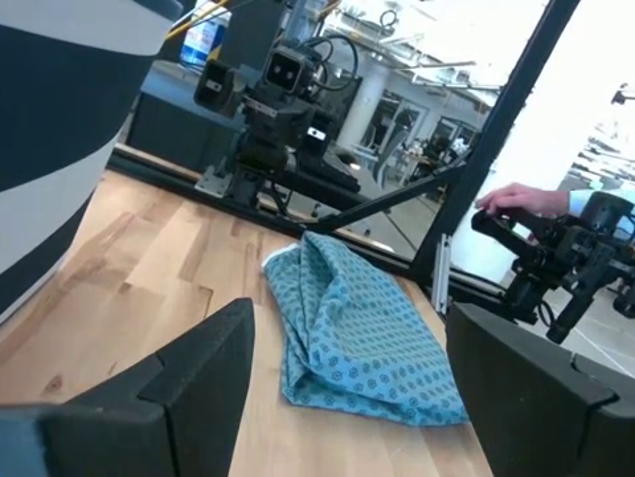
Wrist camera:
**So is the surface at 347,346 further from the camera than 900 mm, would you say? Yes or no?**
No.

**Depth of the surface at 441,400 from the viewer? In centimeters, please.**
44.2 cm.

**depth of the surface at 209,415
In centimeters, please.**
7.3 cm.

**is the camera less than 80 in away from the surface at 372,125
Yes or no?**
No.

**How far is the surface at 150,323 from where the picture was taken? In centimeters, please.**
41.7 cm.

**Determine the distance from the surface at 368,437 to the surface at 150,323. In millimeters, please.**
236 mm.

